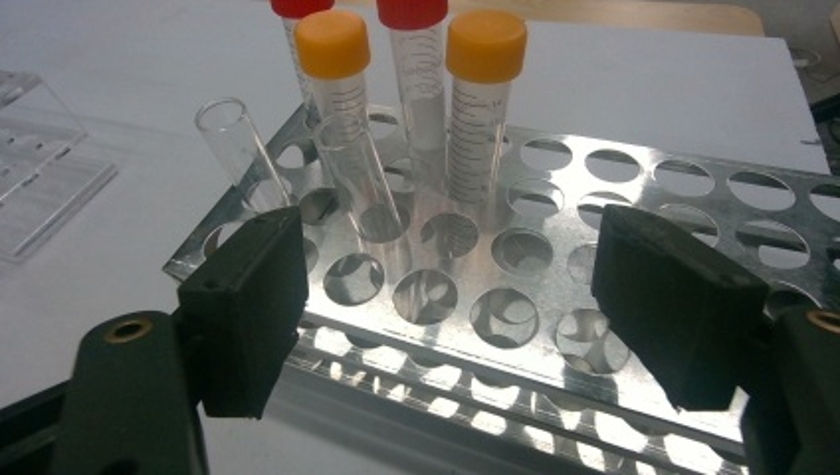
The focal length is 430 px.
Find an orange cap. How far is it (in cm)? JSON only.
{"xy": [488, 34], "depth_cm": 10.8}
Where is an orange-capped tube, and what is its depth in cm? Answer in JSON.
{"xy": [331, 34], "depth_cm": 11.8}
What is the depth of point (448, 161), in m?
0.143
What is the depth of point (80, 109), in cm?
34.2
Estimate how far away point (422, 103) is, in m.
0.148
